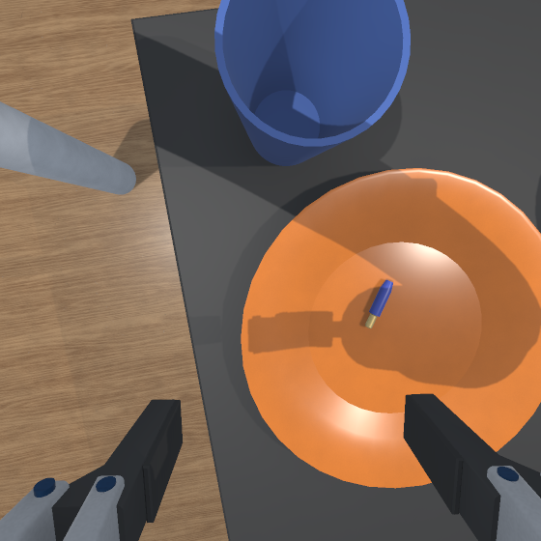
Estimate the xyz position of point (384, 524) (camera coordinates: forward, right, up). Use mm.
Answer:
(284, 97, -215)

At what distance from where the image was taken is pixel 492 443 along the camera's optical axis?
256 mm

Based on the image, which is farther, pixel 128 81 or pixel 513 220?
pixel 128 81

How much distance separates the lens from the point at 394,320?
25.6cm

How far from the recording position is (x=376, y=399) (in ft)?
0.87

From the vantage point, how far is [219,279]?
0.25m

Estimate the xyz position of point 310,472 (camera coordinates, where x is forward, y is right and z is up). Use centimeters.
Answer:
(27.4, 3.3, -16.6)

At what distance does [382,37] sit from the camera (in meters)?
0.14

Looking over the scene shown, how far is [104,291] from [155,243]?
0.20 meters

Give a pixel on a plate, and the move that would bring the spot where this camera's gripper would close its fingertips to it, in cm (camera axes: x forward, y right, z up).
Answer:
(421, 333), offset (13.0, 10.8, 0.8)

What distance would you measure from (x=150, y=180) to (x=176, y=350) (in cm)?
49.9

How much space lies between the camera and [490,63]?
23.8 cm

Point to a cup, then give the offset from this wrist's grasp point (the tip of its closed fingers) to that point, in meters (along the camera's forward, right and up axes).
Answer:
(310,70), offset (0.073, 0.015, 0.178)

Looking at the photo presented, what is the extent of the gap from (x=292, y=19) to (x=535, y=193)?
0.22 metres

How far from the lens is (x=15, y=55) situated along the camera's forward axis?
87.5cm

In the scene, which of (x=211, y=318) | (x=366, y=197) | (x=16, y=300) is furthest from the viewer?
(x=16, y=300)

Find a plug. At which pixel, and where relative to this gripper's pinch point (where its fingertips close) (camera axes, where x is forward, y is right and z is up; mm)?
(379, 302), offset (116, 71, 33)

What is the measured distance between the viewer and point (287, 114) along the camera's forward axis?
232 mm

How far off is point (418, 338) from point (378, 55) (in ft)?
0.65
